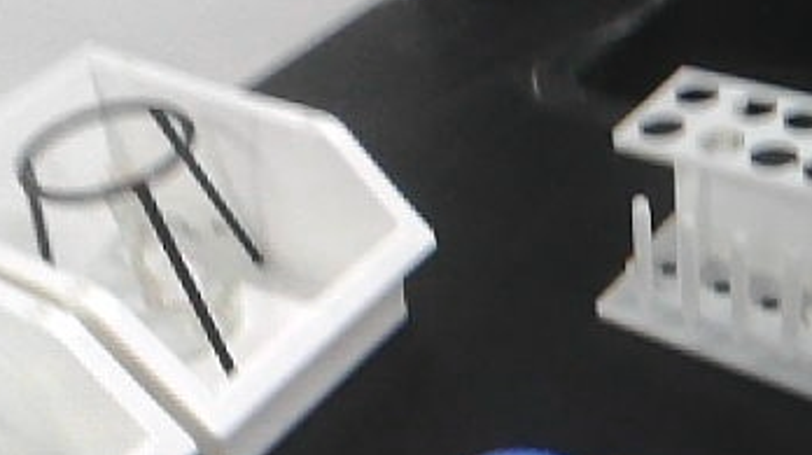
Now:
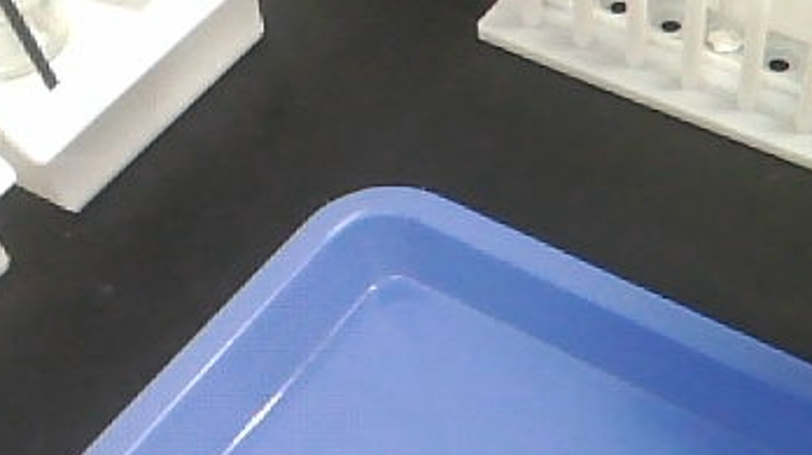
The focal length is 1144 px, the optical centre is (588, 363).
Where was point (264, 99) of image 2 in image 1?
[407, 373]
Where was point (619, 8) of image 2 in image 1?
[723, 288]
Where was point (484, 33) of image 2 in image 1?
[601, 313]
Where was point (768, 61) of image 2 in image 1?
out of view
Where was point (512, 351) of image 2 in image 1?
out of view
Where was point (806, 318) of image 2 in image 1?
out of view
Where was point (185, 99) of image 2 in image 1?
[339, 375]
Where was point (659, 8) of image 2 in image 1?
[760, 291]
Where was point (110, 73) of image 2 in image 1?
[282, 358]
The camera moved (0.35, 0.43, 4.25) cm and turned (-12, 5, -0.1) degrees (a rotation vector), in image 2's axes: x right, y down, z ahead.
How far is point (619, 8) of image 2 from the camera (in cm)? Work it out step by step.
In image 1: (723, 288)
Lens distortion: small
Corrected for the turn = (723, 288) rotated by (12, -5, 0.1) degrees = (626, 42)
Shift in y = 42 - 8 = 34 px
Pixels from centre = 42 - 363 = -321 px
Depth = (focal length × move down - pixels from centre × move ahead) / shift = (1144 × 0.43 - (-321) × 4.25) / 34 = (491.92 - (-1364.25)) / 34 = 1856.17 / 34 = 54.6 cm
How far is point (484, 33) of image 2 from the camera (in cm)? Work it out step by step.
In image 1: (601, 313)
Lens distortion: small
Corrected for the turn = (601, 313) rotated by (12, -5, 0.1) degrees = (500, 66)
Shift in y = 66 - 33 = 33 px
Pixels from centre = 66 - 363 = -297 px
Depth = (focal length × move down - pixels from centre × move ahead) / shift = (1144 × 0.43 - (-297) × 4.25) / 33 = (491.92 - (-1262.25)) / 33 = 1754.17 / 33 = 53.2 cm
